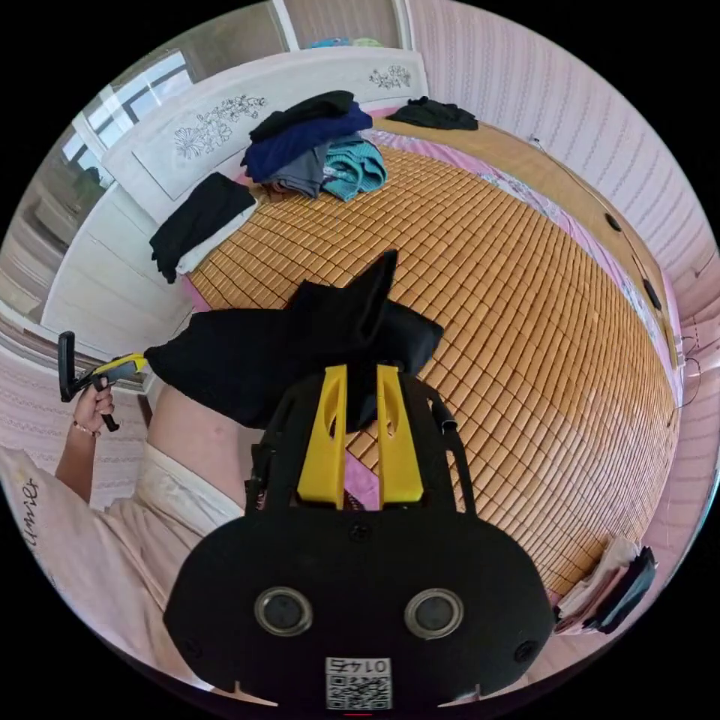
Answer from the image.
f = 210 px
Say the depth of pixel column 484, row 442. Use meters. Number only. 0.317
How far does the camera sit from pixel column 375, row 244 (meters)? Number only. 0.433
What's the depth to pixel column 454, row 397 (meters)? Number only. 0.338
